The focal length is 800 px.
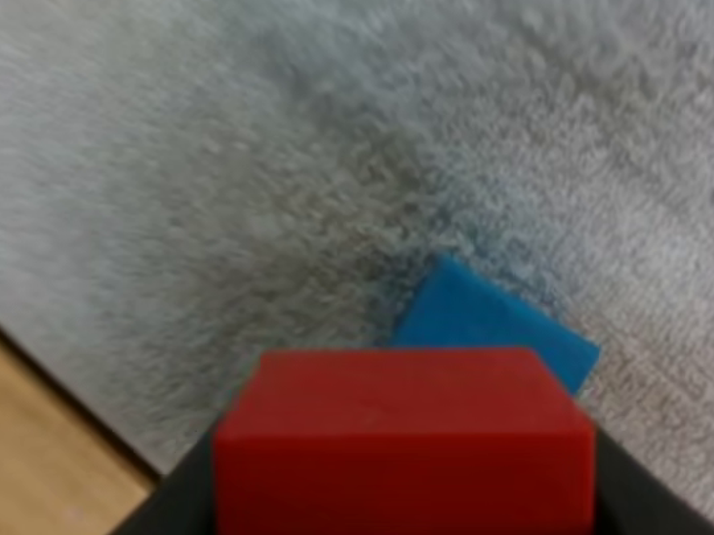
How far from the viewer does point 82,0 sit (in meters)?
0.217

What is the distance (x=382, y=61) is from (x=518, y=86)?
0.036m

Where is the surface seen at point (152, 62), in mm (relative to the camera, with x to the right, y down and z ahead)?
(-54, -54, 216)

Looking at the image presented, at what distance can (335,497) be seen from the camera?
8.8cm

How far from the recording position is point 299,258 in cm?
21.7

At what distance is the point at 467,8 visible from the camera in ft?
0.692

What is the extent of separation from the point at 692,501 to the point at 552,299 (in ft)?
0.217

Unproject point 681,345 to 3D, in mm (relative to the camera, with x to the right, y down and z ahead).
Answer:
(85, 21, 212)

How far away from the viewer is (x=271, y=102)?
0.215 meters

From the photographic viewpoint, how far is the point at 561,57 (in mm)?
210

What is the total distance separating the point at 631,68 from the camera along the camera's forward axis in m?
0.209

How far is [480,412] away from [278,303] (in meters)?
0.128

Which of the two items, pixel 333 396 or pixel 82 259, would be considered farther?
pixel 82 259

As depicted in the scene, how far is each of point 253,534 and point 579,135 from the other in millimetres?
155

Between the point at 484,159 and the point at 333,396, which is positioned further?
the point at 484,159

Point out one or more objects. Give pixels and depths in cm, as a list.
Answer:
- blue cube (491, 325): 17.7 cm
- red cube (405, 469): 8.8 cm

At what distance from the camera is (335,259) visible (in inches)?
8.51
